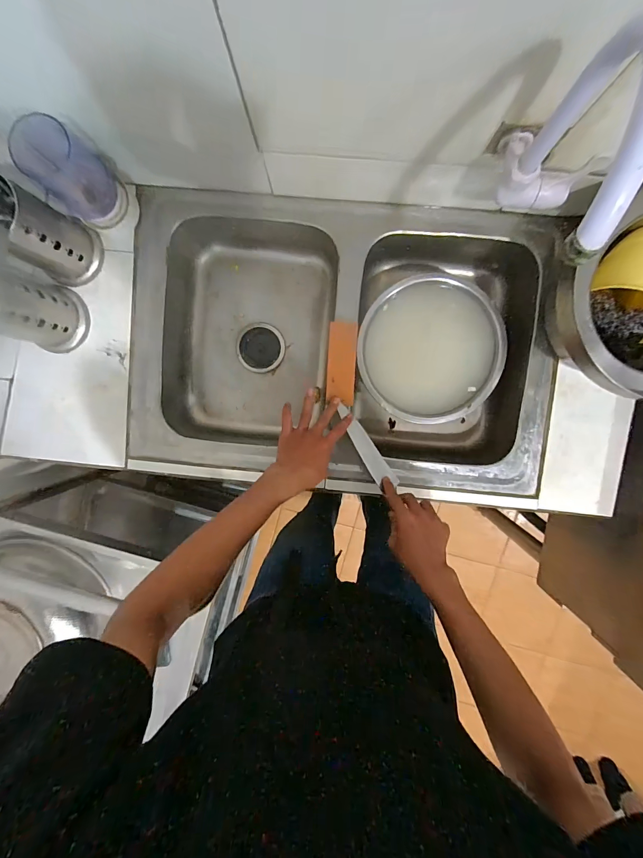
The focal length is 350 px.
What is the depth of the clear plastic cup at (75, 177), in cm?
53.8
